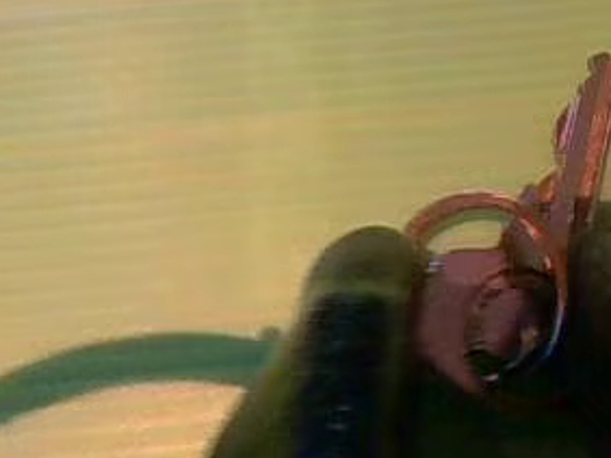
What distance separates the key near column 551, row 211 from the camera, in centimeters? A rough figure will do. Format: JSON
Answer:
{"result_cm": 11}
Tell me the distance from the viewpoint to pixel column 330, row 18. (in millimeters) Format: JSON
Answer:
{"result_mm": 126}
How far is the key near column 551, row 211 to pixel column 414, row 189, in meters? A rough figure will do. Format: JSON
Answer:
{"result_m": 0.02}
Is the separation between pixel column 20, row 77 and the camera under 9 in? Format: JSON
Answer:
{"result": true}
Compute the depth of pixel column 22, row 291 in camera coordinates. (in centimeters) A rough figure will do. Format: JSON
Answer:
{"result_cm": 12}
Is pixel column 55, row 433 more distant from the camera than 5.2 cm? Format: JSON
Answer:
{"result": true}
